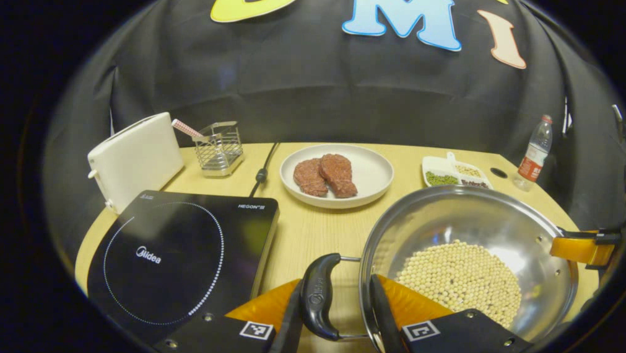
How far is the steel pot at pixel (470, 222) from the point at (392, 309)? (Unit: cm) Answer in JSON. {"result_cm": 22.1}
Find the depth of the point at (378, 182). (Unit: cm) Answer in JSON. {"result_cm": 36.4}
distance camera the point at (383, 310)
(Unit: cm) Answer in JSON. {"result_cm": 8.3}
